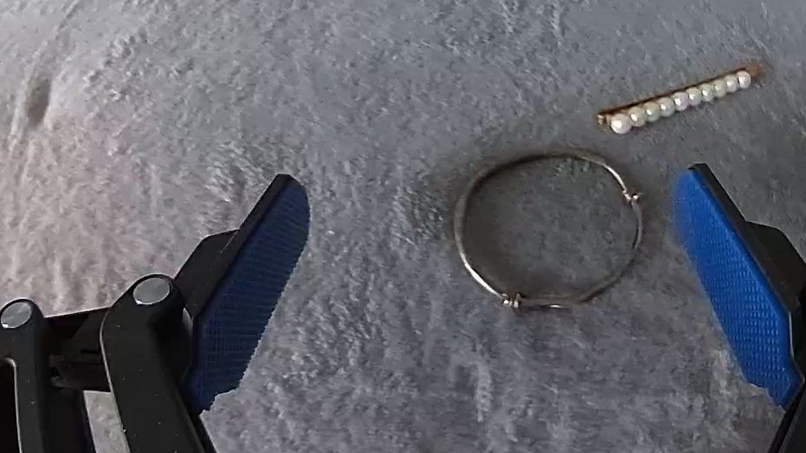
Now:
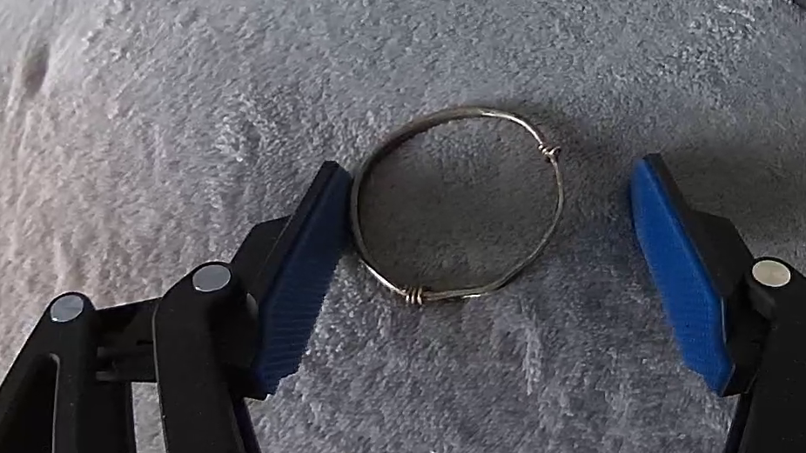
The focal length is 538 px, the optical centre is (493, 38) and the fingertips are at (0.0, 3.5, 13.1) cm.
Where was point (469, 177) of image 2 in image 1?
[437, 229]
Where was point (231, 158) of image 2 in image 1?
[219, 198]
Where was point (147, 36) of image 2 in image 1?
[145, 81]
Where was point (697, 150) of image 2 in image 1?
[648, 212]
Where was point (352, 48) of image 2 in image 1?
[334, 105]
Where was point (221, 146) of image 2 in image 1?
[211, 187]
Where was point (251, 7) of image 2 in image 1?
[243, 61]
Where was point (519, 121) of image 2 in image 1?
[482, 180]
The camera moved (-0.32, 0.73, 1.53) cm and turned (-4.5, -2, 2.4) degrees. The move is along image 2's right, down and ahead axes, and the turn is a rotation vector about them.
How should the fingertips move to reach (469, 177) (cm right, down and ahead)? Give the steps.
In image 1: (437, 229)
Lens distortion: small
Without the rotation = (437, 229) rotated by (4.5, 2, -2.4) degrees = (464, 184)
Disparity in y = 184 - 177 = 7 px, too small to triangulate
Estimated depth ≈ 11.9 cm
Right of the camera = (x - centre x) × depth / focal length = (469 - 493) × 11.9 / 538 = -0.5 cm
Down from the camera = (y - centre y) × depth / focal length = (177 - 38) × 11.9 / 538 = 3.1 cm
Offset = (right, down, depth) - fingertips = (-0.5, 3.1, 11.9) - (0.0, 3.5, 13.1) = (-0.5, -0.4, -1.2) cm
Would the fingertips close on that exact spot? yes
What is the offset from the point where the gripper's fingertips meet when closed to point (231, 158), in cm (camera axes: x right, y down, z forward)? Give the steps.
In image 1: (219, 198)
Lens distortion: too large to triangulate
Estimated depth ≈ 11.9 cm
Right of the camera ≈ -6.5 cm
Down from the camera ≈ 3.0 cm
Offset = (right, down, depth) - fingertips = (-6.5, 3.0, 11.9) - (0.0, 3.5, 13.1) = (-6.5, -0.5, -1.2) cm
Would the fingertips close on that exact spot? no
